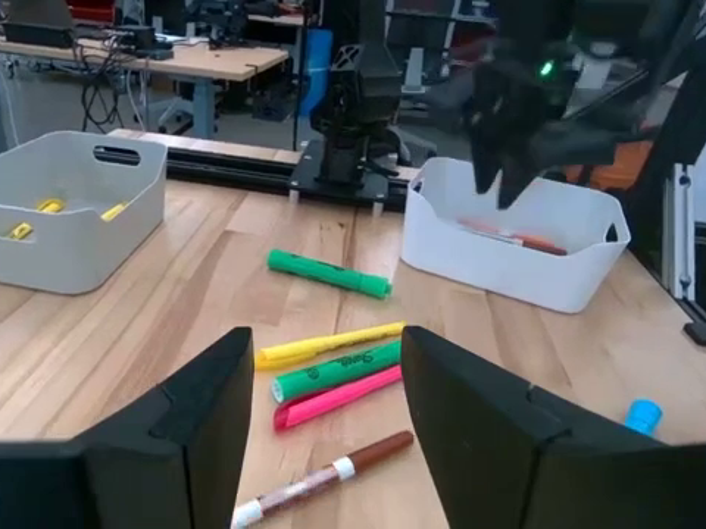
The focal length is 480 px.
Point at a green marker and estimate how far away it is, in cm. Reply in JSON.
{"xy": [374, 285], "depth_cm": 43.6}
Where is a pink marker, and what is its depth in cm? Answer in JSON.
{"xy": [318, 404], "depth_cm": 31.2}
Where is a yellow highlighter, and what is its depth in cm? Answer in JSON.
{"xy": [278, 357], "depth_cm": 35.5}
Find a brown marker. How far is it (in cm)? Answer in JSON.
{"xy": [353, 463], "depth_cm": 27.6}
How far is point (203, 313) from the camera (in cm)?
40.2
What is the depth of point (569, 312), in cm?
44.1
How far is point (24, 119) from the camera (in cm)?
304.0
